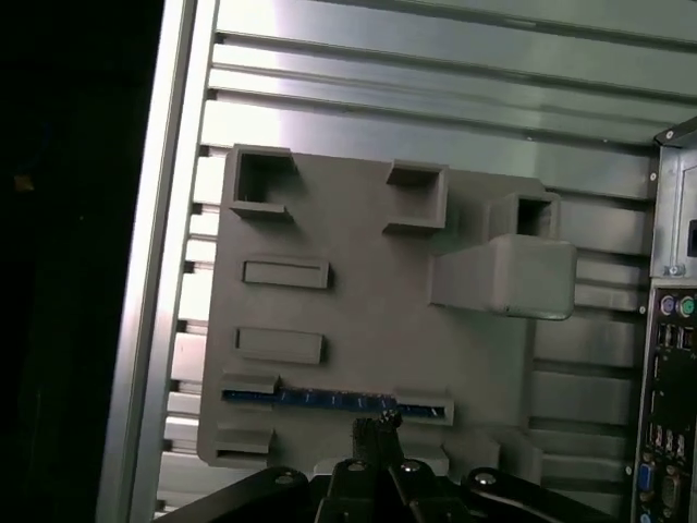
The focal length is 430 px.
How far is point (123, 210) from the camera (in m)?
1.06
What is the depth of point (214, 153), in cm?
29.3
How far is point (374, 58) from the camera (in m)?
0.30
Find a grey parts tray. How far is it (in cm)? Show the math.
Position in the image: (346, 313)
Opposite edges: (211, 303), (527, 335)
Span in the image = √((527 − 211)² + (335 − 303)²) = 318 px
Physical span ≈ 21.1 cm
Distance from the camera = focal length × physical span / span in the image = 430 × 21.1 / 318 = 28.5 cm
